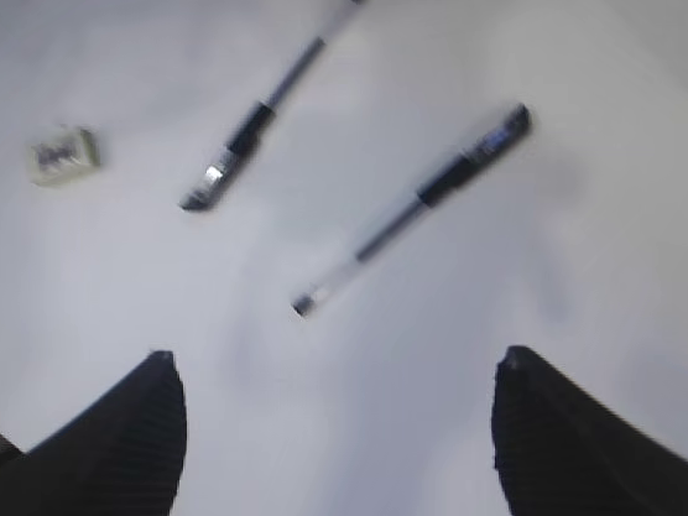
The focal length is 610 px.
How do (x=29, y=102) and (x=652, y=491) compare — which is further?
(x=29, y=102)

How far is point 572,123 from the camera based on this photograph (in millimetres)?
301

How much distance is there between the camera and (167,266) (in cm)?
31.5

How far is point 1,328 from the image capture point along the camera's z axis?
1.049 feet

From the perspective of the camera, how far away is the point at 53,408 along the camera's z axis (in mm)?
313

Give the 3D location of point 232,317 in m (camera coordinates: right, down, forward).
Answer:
(-0.057, 0.030, 0.308)

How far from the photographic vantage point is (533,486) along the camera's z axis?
3.95 inches

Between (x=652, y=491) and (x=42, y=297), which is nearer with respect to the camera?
(x=652, y=491)

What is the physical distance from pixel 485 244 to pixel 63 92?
241mm

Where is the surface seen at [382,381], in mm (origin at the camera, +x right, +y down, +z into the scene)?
(19, 60, 298)

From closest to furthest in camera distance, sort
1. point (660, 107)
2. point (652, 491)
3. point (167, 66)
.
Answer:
point (652, 491)
point (660, 107)
point (167, 66)

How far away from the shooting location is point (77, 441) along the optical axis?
0.085 metres

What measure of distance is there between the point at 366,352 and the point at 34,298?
17.6 cm

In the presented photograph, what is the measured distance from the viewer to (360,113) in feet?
1.026

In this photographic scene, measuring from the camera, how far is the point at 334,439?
29.8 centimetres

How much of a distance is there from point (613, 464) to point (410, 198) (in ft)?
0.765

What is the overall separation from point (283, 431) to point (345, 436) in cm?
3.0

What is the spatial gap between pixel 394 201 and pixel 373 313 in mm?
58

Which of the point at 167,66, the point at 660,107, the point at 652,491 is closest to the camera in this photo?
the point at 652,491

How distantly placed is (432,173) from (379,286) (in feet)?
0.206

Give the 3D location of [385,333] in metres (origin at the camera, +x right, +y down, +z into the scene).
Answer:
(0.020, 0.037, 0.300)

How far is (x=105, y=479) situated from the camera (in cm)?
8.4
